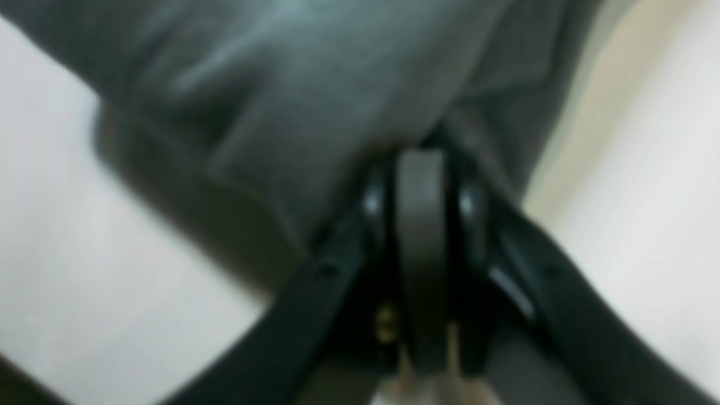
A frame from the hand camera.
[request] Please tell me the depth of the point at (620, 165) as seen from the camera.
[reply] 11.9 cm
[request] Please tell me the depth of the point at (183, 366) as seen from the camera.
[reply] 14.9 cm
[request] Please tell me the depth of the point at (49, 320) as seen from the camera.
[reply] 16.8 cm
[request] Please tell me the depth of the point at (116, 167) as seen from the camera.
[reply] 17.3 cm
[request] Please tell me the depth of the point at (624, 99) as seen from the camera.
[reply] 12.1 cm
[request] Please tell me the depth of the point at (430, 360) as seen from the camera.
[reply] 9.9 cm
